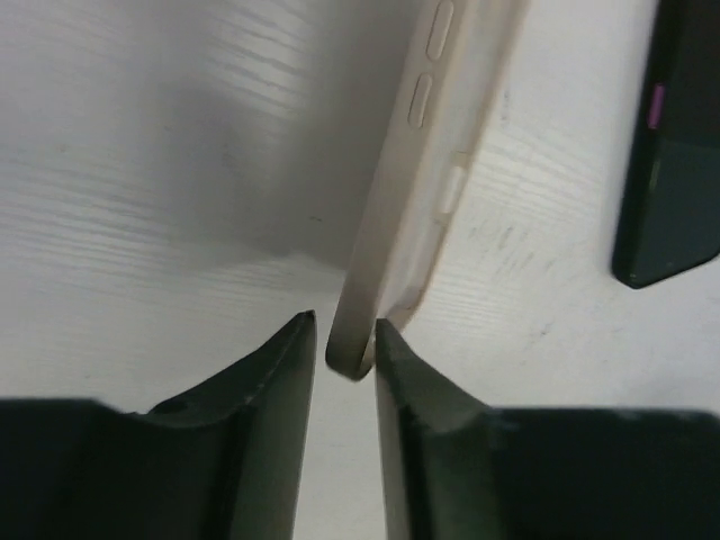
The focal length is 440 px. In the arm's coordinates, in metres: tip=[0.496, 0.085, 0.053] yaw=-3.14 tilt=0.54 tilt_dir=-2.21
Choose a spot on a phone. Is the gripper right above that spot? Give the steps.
Phone: pixel (464, 38)
Going straight down, the gripper lands at: (342, 325)
Error right in the picture: about 0.031 m
Error up in the picture: about 0.086 m
Picture right, in the arm's axes = (cos(yaw), sin(yaw)) = (cos(-3.14), sin(-3.14)) = (-1.000, -0.002)
Picture up, in the arm's axes = (-sin(yaw), cos(yaw)) = (0.002, -1.000)
Move = error right * picture right + error up * picture up = 0.031 * (-1.000, -0.002) + 0.086 * (0.002, -1.000) = (-0.031, -0.086) m
Goal = tip + move = (0.496, 0.085) + (-0.031, -0.086) = (0.465, -0.001) m
Distance to move = sqrt((-0.031)^2 + (-0.086)^2) = 0.091 m
Lined up (within 0.02 m)? 0.091 >= 0.02, so no
